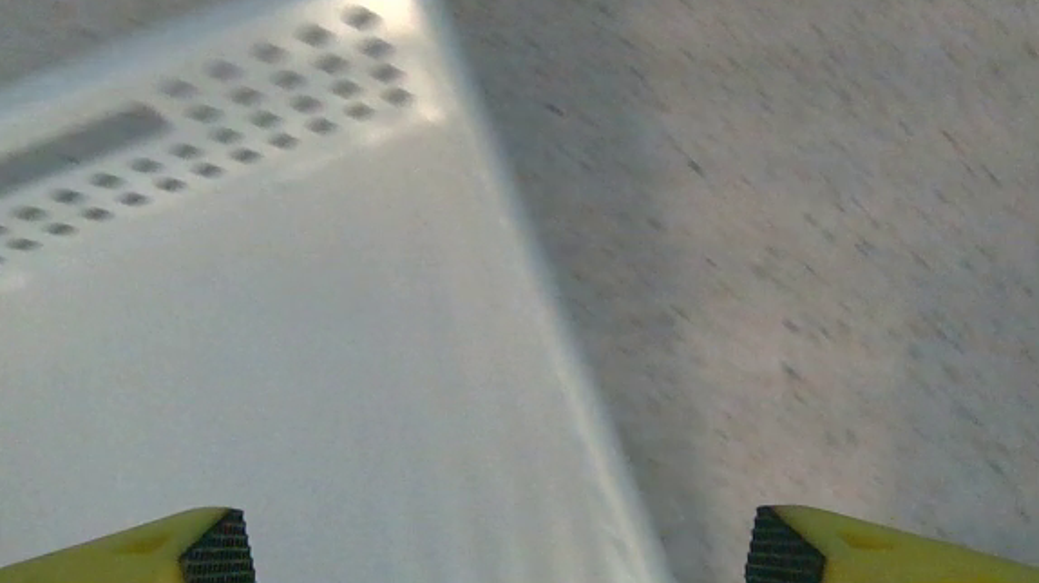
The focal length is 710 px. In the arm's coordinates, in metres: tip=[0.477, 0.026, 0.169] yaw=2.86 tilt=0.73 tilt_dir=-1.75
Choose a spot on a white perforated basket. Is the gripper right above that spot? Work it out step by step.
White perforated basket: pixel (221, 263)
Spot straight below the gripper: (536, 499)
Error right in the image ≈ -0.116 m
Error up in the image ≈ 0.086 m
Image right, in the arm's axes = (cos(yaw), sin(yaw)) = (cos(2.86), sin(2.86)) = (-0.961, 0.278)
Image up, in the arm's axes = (-sin(yaw), cos(yaw)) = (-0.278, -0.961)
Move = error right × image right + error up × image up = -0.116 × (-0.961, 0.278) + 0.086 × (-0.278, -0.961) = (0.088, -0.115) m
New position = tip + move = (0.477, 0.026) + (0.088, -0.115) = (0.565, -0.089) m
Distance to move = √(0.088² + (-0.115)²) = 0.145 m
Lined up (within 0.02 m)? 0.145 ≥ 0.02, so no
